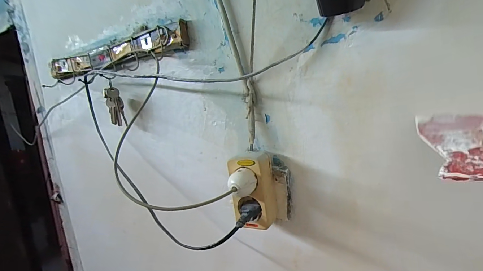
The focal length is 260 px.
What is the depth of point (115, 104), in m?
0.510
